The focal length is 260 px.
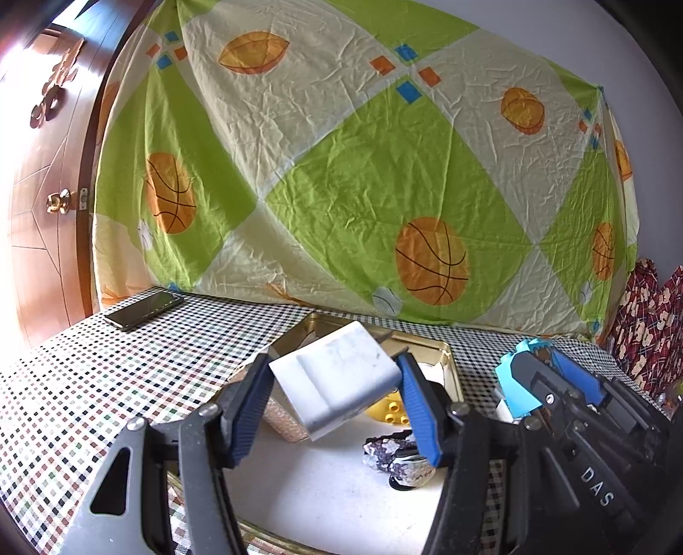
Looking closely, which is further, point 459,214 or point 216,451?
point 459,214

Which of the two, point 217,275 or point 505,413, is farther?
point 217,275

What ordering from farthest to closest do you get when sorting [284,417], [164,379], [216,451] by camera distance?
[164,379] > [284,417] > [216,451]

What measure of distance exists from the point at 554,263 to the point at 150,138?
0.890 meters

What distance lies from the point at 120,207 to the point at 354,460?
62.8 cm

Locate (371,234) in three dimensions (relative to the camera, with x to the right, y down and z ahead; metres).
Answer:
(0.063, -0.096, 0.426)

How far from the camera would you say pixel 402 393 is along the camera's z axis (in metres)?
0.104

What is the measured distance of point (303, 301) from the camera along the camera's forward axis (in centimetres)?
49.6

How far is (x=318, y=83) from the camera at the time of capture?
13.53 inches

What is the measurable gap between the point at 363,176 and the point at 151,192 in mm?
404

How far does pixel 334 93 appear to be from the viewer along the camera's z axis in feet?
1.151

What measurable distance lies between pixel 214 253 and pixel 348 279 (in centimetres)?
25.5

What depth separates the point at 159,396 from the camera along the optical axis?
0.687 ft

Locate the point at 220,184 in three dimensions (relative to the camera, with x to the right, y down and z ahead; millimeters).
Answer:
(-204, -194, 412)

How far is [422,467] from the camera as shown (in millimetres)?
149

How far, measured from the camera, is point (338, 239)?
0.436 m

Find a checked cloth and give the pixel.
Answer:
(107, 384)

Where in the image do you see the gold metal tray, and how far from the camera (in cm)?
[448, 363], 28.1 cm

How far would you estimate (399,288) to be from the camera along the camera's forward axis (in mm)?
462

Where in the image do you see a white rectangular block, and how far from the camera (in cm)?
(337, 380), 10.1 cm
